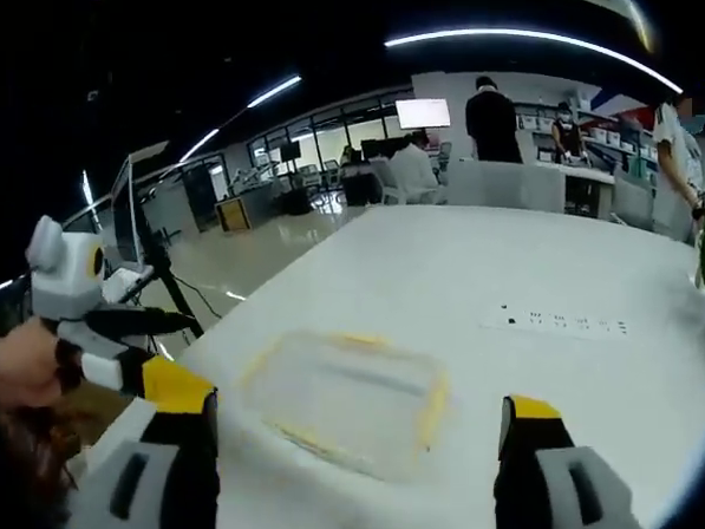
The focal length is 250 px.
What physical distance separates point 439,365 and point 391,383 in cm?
6.2

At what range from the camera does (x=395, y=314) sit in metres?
0.37

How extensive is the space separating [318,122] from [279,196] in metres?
2.07

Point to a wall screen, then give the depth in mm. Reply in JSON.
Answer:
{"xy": [424, 113], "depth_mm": 2282}

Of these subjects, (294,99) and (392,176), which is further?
(294,99)

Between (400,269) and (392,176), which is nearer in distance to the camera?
(400,269)

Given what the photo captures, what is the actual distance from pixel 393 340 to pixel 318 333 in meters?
0.12

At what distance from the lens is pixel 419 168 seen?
1998mm

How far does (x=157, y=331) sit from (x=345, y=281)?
359 mm

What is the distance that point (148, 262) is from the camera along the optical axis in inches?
17.17

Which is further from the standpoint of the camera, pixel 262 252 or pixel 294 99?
pixel 294 99

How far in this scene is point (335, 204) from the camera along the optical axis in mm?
4738

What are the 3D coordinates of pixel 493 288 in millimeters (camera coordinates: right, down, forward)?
(238, 38, 373)

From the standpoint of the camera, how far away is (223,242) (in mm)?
4268

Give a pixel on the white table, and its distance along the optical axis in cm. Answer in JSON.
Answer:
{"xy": [544, 389], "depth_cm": 18.7}

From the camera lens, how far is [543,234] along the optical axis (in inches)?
20.29

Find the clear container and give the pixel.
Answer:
(346,399)

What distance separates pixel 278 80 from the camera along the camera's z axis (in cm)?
334.5

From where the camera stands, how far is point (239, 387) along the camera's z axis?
287mm

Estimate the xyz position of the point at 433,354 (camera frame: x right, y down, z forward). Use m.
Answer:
(0.102, 0.112, 0.284)
